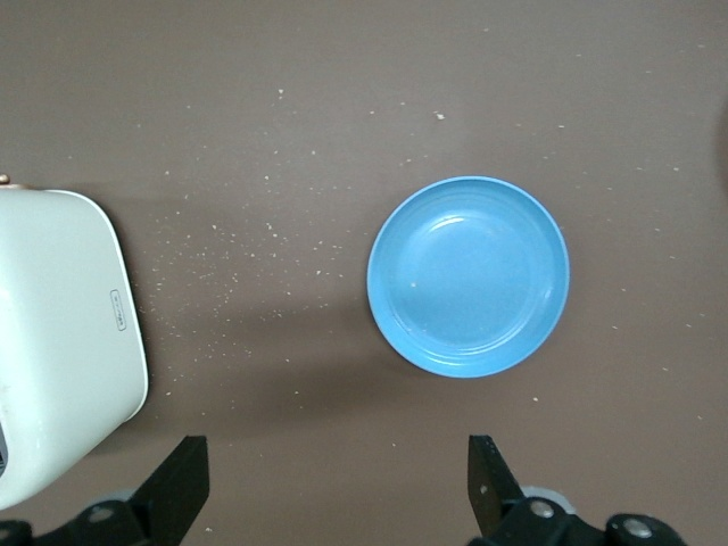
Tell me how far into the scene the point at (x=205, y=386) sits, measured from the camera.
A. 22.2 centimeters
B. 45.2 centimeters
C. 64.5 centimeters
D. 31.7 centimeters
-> B. 45.2 centimeters
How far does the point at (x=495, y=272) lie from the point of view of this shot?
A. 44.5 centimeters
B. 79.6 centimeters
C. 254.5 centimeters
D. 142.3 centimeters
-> A. 44.5 centimeters
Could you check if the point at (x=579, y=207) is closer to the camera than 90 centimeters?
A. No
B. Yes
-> B. Yes
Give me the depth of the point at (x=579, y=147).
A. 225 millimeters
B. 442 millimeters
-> B. 442 millimeters
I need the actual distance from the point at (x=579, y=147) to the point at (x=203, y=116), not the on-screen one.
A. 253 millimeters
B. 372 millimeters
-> B. 372 millimeters
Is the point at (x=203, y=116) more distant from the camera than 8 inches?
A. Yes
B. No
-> A. Yes
